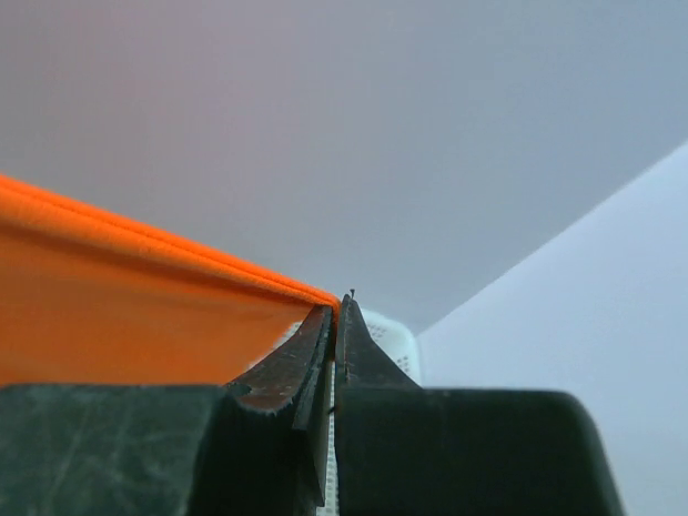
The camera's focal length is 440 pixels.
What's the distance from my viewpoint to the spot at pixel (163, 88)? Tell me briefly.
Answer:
17.1 inches from the camera.
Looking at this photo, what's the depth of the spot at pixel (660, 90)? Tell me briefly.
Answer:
Depth: 15.3 inches.
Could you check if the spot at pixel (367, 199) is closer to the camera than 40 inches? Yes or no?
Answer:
Yes.
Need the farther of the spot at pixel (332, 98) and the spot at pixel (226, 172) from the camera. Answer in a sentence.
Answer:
The spot at pixel (226, 172) is further away.
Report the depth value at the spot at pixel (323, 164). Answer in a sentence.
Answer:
It's about 19.3 inches away.
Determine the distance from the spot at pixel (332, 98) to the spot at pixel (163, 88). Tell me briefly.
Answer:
Approximately 6.6 inches.
